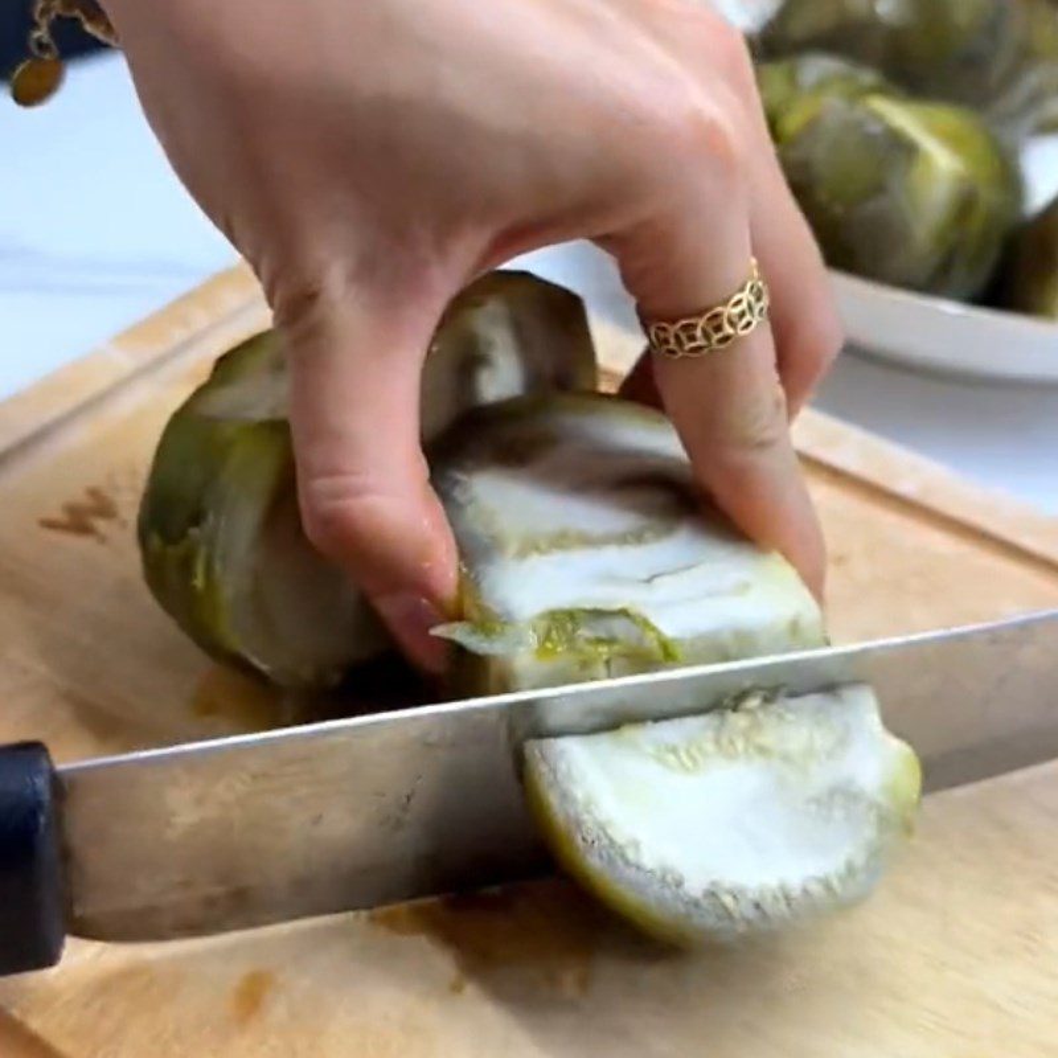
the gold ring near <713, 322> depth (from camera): 16 in
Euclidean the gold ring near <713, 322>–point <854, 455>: 4 in
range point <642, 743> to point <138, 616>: 4 in
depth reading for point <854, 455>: 20 in
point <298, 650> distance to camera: 17 in
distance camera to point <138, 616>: 18 in
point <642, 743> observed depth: 16 in
